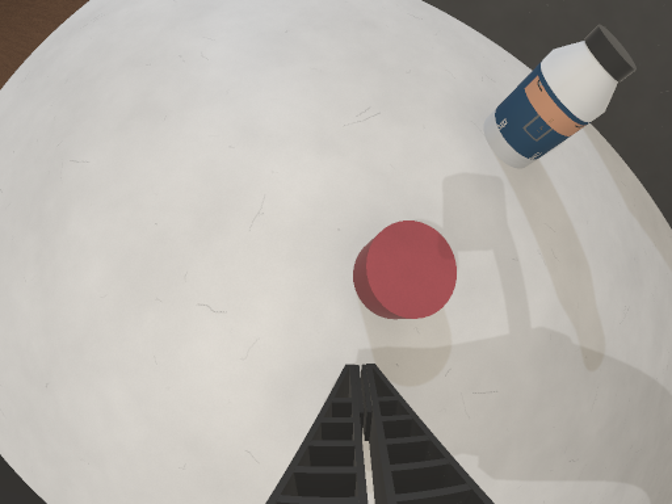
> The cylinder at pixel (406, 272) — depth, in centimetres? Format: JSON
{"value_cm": 12.4}
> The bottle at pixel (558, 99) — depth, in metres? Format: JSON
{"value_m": 0.117}
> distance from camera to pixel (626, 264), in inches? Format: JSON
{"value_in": 7.5}
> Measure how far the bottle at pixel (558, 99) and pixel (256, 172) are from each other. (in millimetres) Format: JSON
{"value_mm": 167}
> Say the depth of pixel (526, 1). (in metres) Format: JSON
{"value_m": 0.296}
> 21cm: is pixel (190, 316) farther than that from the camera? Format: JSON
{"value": false}
